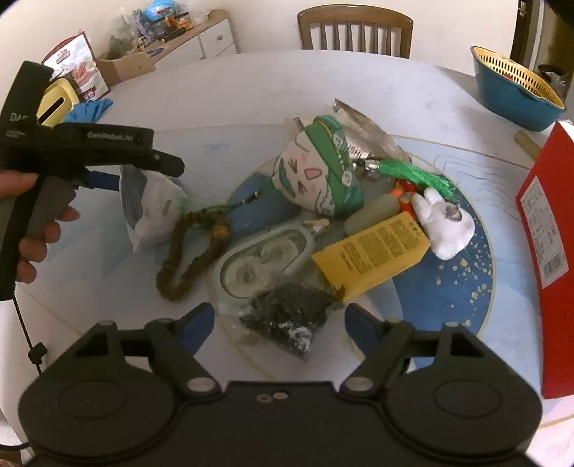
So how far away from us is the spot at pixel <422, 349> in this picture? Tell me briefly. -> The spot at pixel <422, 349> sits 7.6 centimetres from the camera.
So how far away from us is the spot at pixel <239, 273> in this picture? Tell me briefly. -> The spot at pixel <239, 273> sits 19.3 centimetres from the camera.
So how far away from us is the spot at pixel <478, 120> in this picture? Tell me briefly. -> The spot at pixel <478, 120> sits 27.9 centimetres from the camera.
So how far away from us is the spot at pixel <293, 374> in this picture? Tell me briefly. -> The spot at pixel <293, 374> sits 16.3 centimetres from the camera.
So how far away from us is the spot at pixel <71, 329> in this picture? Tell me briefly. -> The spot at pixel <71, 329> sits 20.0 centimetres from the camera.
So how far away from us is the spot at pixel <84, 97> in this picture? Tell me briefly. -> The spot at pixel <84, 97> sits 52.2 centimetres from the camera.
